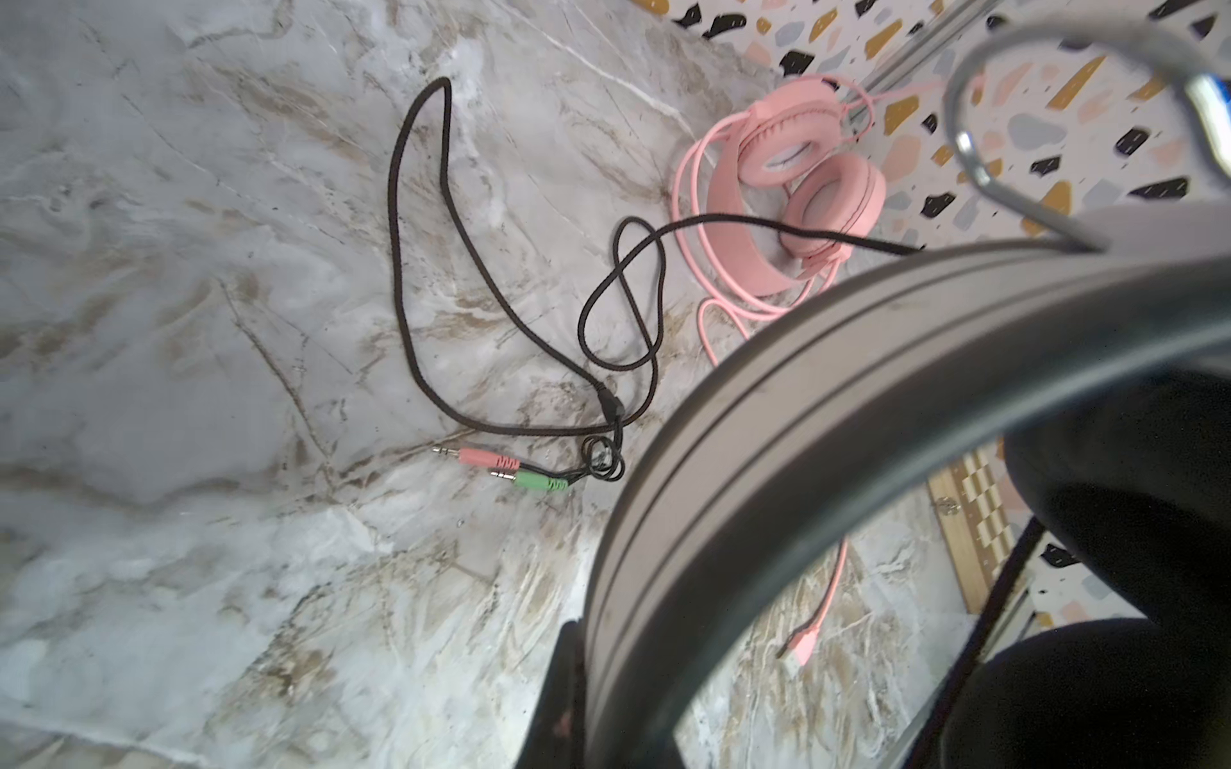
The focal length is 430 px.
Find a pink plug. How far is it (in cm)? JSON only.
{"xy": [476, 457], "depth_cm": 24.3}
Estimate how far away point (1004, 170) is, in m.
0.598
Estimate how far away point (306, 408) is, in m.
0.210
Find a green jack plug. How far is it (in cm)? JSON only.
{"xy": [523, 479], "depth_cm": 25.3}
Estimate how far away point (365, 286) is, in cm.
23.7
